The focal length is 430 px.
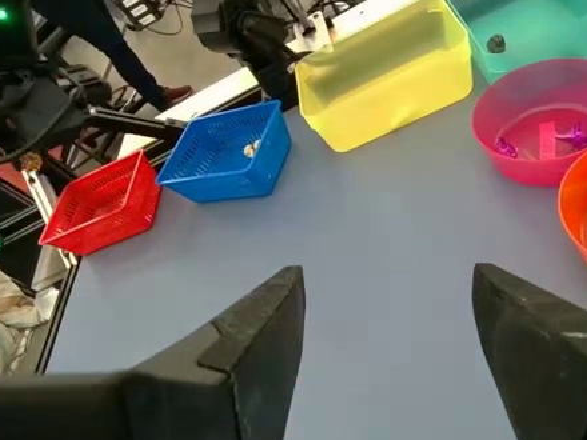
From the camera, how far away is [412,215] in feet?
1.28

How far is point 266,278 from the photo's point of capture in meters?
0.44

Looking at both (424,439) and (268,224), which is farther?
(268,224)

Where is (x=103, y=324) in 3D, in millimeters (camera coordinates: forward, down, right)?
(535, 122, -220)

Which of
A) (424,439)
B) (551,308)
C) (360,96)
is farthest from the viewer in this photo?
(360,96)

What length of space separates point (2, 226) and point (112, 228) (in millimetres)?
340

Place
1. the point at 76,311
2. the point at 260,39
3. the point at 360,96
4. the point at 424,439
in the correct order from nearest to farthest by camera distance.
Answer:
the point at 424,439 < the point at 360,96 < the point at 260,39 < the point at 76,311

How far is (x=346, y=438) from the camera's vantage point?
30.6 cm

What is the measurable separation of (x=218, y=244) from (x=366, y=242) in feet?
0.63

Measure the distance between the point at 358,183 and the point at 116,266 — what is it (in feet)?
1.14

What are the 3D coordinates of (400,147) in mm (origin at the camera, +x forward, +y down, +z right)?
(449, -77, 114)

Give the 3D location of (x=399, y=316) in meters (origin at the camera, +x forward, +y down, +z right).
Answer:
(0.338, 0.077, 0.085)

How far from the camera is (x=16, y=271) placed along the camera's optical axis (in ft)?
7.78

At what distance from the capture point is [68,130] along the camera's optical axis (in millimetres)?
440

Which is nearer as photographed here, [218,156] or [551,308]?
[551,308]

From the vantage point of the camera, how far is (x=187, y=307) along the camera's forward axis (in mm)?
476

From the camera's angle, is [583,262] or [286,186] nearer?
[583,262]

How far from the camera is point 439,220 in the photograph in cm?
36.9

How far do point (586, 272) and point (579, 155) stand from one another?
3.31 inches

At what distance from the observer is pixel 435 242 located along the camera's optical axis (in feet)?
1.18

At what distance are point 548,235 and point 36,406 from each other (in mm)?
347

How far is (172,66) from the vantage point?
296.6cm

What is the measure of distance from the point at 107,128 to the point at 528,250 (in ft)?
1.83
